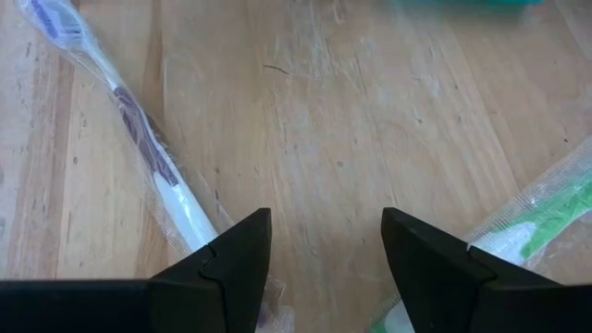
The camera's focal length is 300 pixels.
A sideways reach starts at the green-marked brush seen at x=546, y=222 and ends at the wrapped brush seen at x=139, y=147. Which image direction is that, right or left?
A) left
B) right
A)
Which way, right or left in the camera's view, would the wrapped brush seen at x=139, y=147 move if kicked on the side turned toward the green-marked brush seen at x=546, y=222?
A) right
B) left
B)
